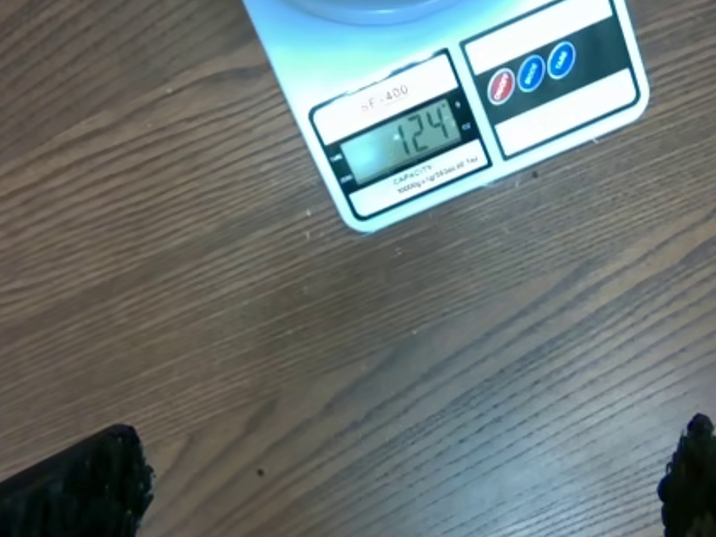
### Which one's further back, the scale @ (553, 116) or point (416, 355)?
point (416, 355)

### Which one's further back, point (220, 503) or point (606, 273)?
point (220, 503)

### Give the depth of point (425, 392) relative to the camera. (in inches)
11.5 in

